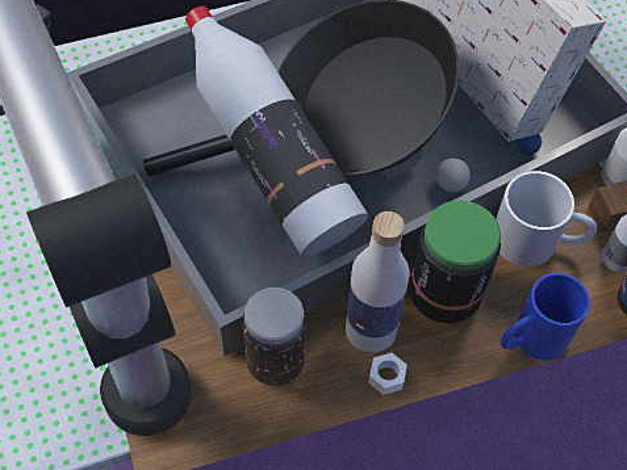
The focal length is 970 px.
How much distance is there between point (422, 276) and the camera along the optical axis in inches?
42.00

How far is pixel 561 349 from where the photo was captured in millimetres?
1088

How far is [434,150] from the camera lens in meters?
1.25

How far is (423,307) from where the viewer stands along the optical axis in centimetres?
111.2

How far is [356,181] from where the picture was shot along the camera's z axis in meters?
1.22

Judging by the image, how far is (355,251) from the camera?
108.8 centimetres

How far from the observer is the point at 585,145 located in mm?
1180

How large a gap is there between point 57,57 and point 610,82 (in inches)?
28.77

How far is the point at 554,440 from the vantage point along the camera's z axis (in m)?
1.93

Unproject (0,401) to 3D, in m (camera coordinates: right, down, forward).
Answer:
(-0.340, 0.181, 1.068)

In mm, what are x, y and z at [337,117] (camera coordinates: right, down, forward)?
(30, -146, 1205)

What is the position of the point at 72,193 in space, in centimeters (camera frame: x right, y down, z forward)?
(-16.7, -2.9, 68.6)

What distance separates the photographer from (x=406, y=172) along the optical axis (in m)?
1.23
